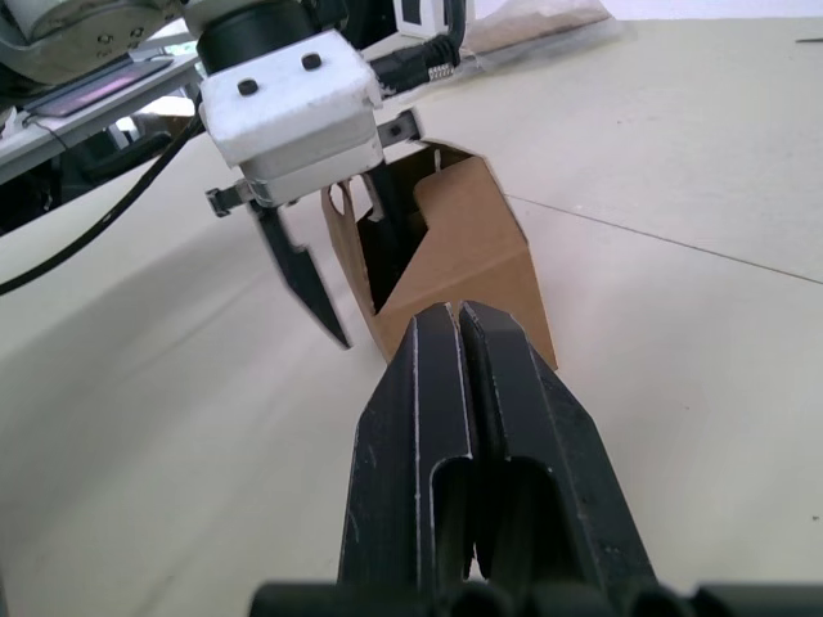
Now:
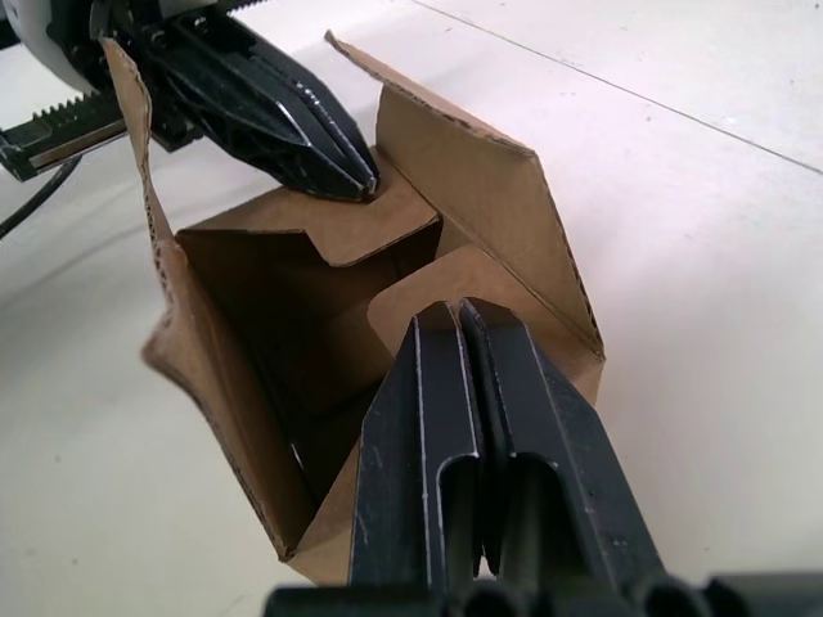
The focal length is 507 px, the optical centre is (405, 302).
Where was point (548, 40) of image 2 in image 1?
hidden
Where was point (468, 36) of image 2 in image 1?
hidden
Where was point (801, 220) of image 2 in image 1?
[634, 262]
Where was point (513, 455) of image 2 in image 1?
on the gripper
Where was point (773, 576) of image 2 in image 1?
on the gripper
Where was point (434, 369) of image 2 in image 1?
on the gripper
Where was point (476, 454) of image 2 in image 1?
on the gripper
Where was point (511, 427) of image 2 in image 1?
on the gripper
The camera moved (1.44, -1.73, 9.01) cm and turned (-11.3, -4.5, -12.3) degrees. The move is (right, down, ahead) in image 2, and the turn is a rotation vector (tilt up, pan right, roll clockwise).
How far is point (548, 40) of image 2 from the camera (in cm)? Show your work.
Match in image 1: hidden, so can't triangulate
Depth ~ 32.9 cm
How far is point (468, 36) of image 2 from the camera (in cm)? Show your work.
Match in image 1: hidden, so can't triangulate
Depth ~ 35.1 cm
